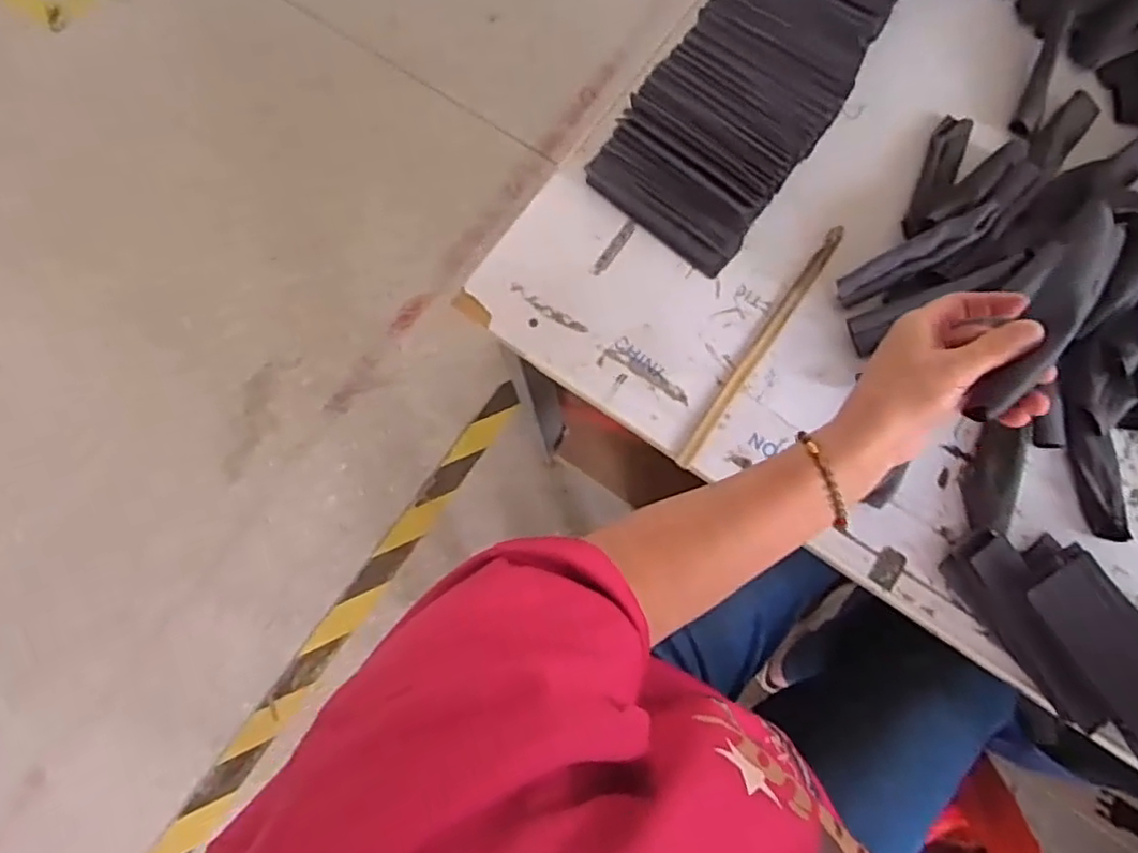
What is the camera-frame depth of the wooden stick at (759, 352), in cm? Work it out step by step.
Edges: (839, 226), (677, 464)
True size across the line of sight ≈ 25.5 cm
Apparent size = √((839 - 677)² + (464 - 226)²) = 288 px
Focal length ≈ 710 px
Depth = focal length × true size / apparent size = 710 × 25.5 / 288 = 62.9 cm
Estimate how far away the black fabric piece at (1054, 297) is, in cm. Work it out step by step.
Edges: (1110, 207), (985, 421)
True size across the line of sight ≈ 15.3 cm
Apparent size = √((1110 - 985)² + (421 - 207)²) = 248 px
Depth = focal length × true size / apparent size = 710 × 15.3 / 248 = 43.8 cm
